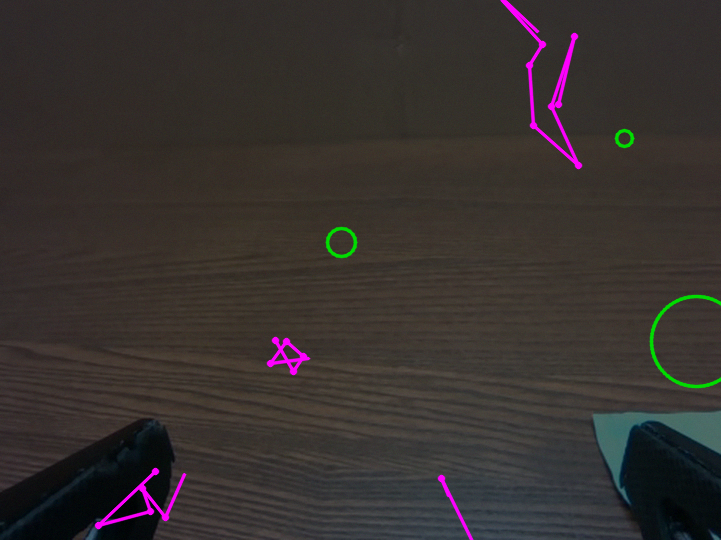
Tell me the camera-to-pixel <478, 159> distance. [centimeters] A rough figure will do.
Approx. 54 centimeters
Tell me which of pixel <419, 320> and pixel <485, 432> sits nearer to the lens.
Pixel <485, 432>
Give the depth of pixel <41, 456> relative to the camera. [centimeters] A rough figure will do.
Approx. 30 centimeters
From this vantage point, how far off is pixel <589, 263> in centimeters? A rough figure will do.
Approx. 37 centimeters
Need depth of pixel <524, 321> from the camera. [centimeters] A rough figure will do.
Approx. 33 centimeters
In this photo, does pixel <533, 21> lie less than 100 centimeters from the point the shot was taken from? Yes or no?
Yes
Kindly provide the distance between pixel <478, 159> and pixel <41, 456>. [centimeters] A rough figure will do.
Approx. 46 centimeters
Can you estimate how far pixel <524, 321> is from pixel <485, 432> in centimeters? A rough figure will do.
Approx. 9 centimeters
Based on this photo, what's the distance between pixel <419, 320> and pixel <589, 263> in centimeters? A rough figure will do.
Approx. 15 centimeters
